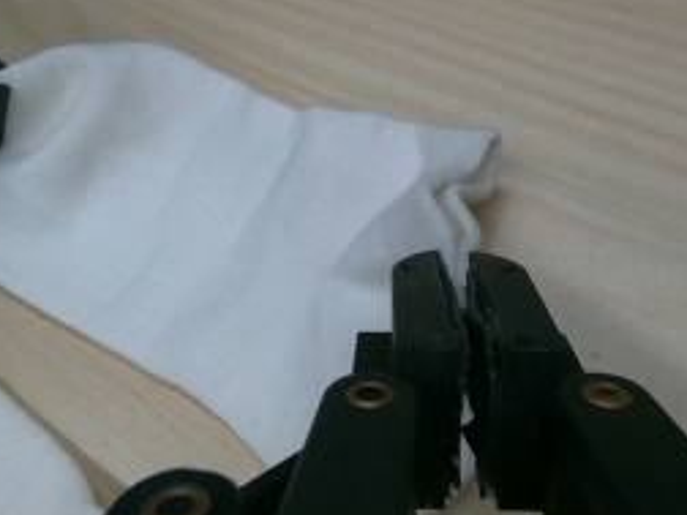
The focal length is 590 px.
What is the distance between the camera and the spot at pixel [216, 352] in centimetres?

13.2 centimeters

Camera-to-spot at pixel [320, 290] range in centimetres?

13.2 centimeters

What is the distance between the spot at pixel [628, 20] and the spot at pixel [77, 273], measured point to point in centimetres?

16.4 centimeters

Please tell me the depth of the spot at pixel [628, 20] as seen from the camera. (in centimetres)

15.3 centimeters

